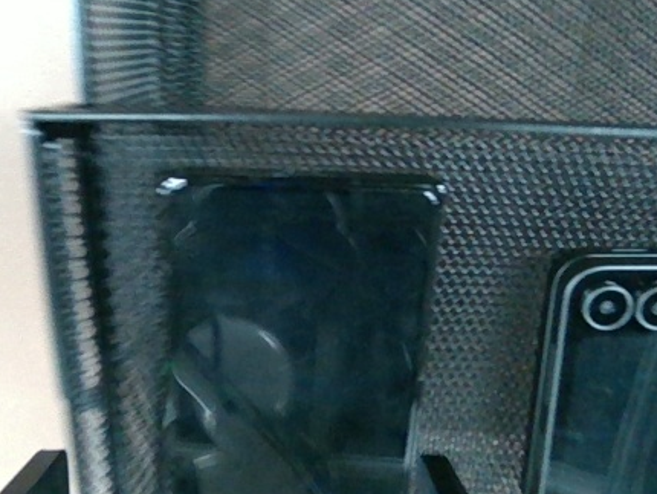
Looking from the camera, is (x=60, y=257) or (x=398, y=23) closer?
(x=60, y=257)

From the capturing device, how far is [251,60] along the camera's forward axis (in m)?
0.272

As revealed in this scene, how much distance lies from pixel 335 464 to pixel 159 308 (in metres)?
0.072

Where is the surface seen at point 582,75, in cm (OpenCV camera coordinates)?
(11.5, -7.8, 27.6)

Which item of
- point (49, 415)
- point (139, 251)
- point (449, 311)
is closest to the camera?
point (139, 251)

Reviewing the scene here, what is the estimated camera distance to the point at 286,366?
0.170 m

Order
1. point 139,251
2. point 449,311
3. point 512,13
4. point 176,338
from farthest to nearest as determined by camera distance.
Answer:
1. point 449,311
2. point 512,13
3. point 139,251
4. point 176,338

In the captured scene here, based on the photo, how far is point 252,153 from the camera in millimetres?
158

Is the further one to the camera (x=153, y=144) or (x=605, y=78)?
(x=605, y=78)

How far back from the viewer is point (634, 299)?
0.522 feet

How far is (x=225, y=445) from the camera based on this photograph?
0.180 m

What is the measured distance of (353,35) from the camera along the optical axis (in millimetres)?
269

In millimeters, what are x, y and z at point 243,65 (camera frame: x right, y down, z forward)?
(-40, -84, 273)

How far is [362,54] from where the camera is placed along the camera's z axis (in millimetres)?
272

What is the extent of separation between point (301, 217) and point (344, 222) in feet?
0.037

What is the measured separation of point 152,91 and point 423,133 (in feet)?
0.366

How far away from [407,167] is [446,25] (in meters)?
0.135

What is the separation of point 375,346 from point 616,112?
18.8 cm

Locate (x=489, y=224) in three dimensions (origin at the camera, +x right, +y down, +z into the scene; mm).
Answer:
(78, -11, 295)

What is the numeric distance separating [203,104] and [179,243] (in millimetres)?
137

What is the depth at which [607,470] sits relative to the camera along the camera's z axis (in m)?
0.171

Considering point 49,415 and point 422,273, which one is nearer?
point 422,273

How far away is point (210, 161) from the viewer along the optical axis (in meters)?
0.160
